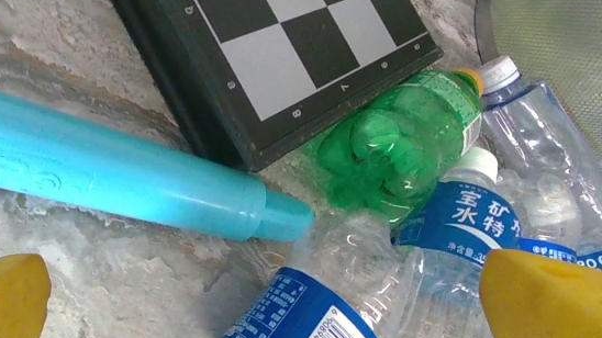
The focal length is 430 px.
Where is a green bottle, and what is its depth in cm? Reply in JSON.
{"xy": [386, 155], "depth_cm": 21.0}
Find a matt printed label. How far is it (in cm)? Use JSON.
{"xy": [300, 330], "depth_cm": 16.0}
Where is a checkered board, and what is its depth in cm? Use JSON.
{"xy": [292, 20], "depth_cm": 22.9}
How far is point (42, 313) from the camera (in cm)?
9.3
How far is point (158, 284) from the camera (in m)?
0.191
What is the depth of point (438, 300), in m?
0.201
